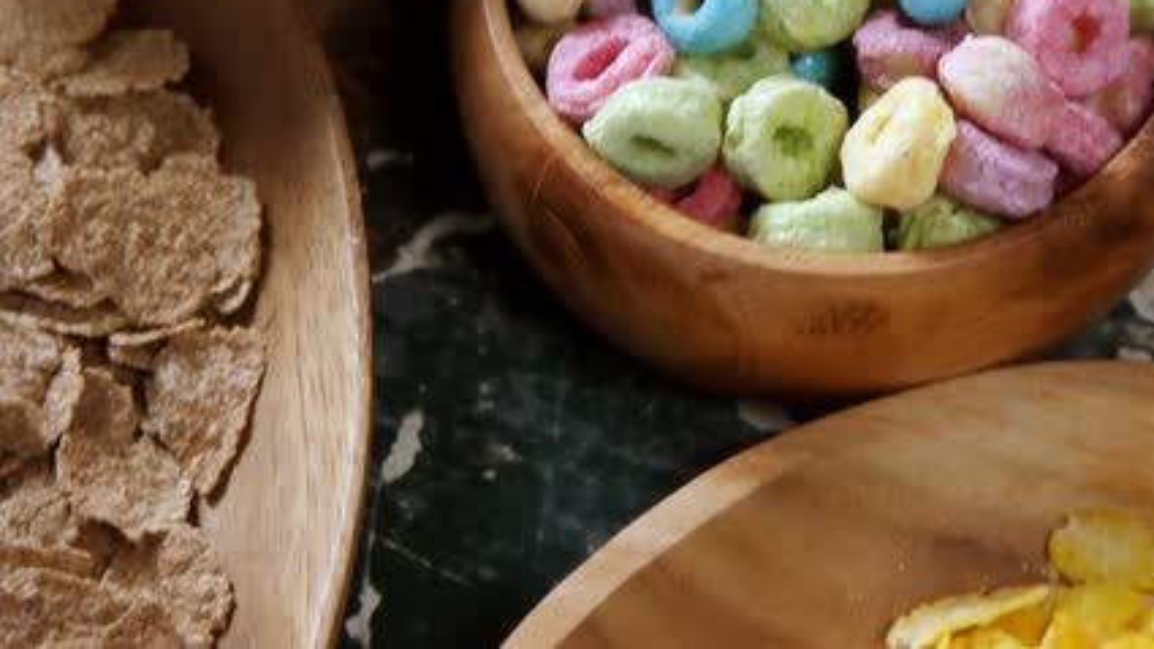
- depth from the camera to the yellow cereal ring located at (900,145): 39.1 centimetres
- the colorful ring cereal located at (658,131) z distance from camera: 39.3 centimetres
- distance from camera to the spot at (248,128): 41.3 centimetres
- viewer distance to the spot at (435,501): 41.8 centimetres
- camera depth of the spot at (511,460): 42.3 centimetres
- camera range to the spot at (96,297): 39.5 centimetres
